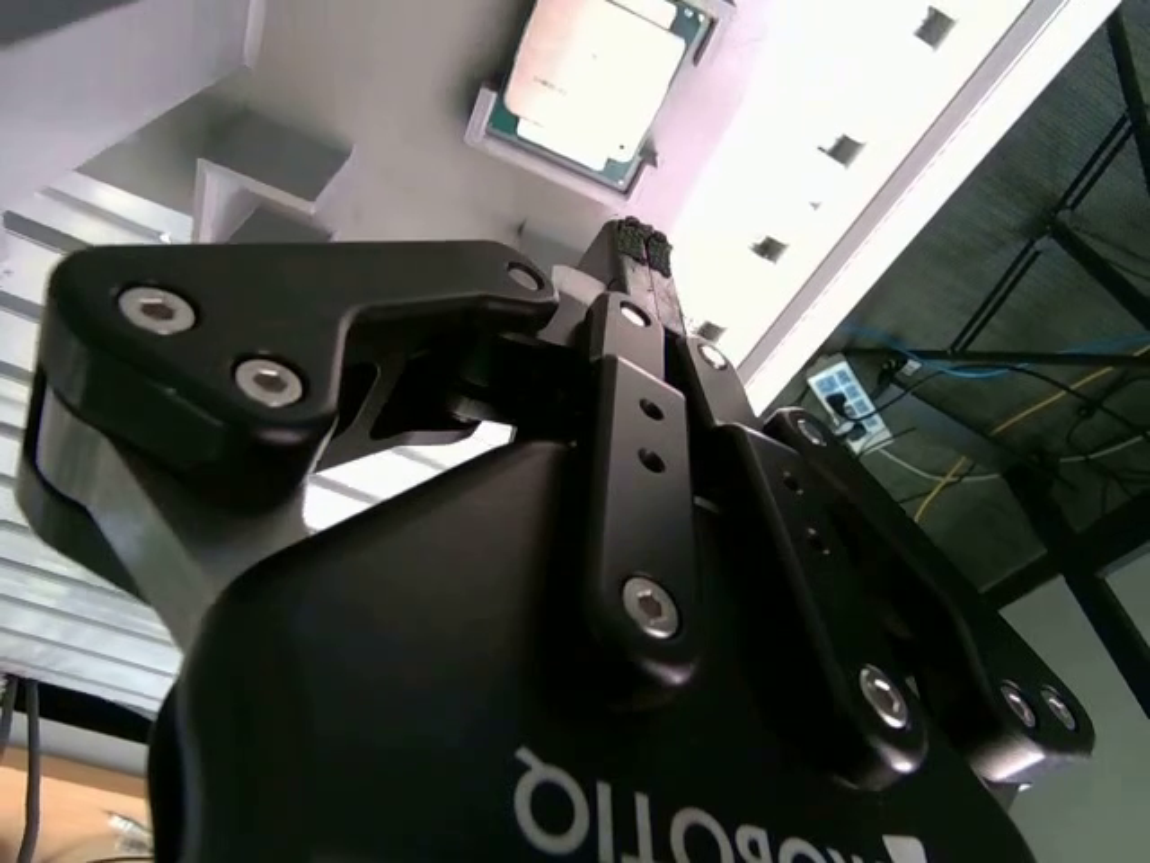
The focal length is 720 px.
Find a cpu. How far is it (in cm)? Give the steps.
Position in the image: (593, 76)
Edges: (521, 37), (664, 101)
Apparent size = √((664 - 521)² + (101 - 37)²) = 157 px
Physical size ≈ 4.4 cm
Depth = focal length × physical size / apparent size = 720 × 4.4 / 157 = 20.2 cm
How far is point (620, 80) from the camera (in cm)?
20.1
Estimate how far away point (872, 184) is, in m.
0.238
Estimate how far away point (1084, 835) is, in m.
1.290
